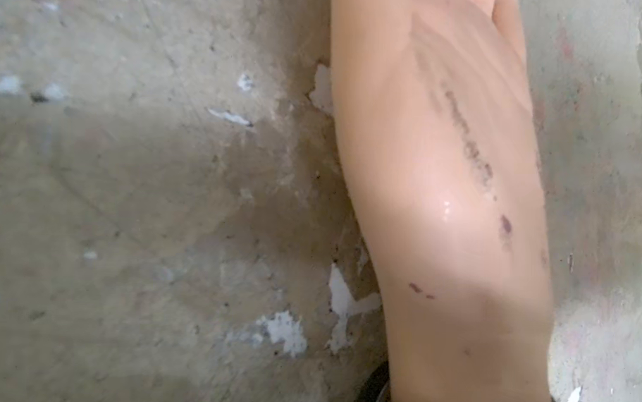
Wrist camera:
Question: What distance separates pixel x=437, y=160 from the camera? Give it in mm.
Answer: Approximately 103 millimeters

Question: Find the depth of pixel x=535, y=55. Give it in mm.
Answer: Approximately 212 millimeters

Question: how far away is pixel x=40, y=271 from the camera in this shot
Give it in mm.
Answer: Approximately 97 millimeters

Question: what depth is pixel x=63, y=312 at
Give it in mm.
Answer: Approximately 98 millimeters

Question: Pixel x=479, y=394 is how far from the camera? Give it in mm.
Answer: Approximately 108 millimeters

